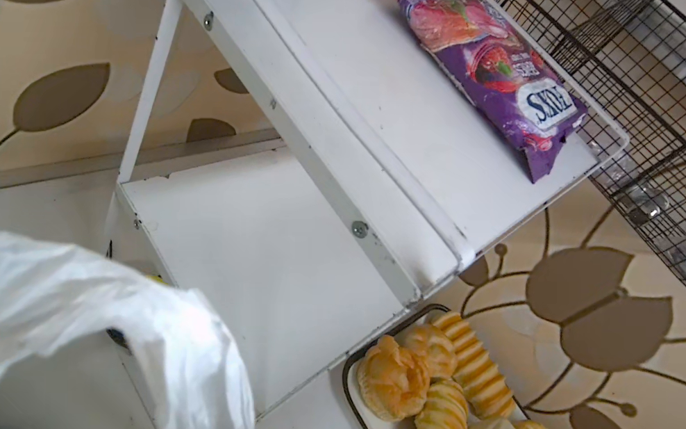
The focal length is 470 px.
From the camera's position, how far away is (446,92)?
0.329m

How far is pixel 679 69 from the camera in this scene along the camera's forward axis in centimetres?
51.9

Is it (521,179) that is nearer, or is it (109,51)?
(521,179)

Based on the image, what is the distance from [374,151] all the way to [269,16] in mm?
78

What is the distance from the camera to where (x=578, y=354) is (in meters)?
0.660

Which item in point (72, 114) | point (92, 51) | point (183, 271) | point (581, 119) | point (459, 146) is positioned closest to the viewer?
point (459, 146)

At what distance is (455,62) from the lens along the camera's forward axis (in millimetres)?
332

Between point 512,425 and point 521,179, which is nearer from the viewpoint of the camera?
point 521,179

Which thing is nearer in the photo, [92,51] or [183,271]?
[183,271]

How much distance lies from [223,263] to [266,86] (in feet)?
0.585

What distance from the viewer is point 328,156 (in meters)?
0.210

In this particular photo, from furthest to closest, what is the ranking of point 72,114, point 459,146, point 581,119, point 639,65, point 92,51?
point 639,65 > point 72,114 > point 92,51 > point 581,119 > point 459,146

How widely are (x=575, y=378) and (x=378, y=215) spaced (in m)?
0.582

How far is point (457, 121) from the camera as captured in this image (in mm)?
312

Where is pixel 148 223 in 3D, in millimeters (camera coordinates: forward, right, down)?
(340, -152, 7)

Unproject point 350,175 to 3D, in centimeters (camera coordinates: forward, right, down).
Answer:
(20.8, 0.1, -1.6)

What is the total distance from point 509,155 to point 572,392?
1.564 ft

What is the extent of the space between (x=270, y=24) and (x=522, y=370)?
2.108 feet

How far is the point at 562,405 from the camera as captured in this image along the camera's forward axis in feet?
2.247

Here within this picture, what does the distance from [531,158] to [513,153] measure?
0.048 ft

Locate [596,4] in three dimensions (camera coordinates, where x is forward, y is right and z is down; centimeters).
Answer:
(54.6, 25.8, -20.4)

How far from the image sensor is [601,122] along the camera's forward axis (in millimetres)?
408

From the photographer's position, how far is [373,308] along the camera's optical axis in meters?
0.426
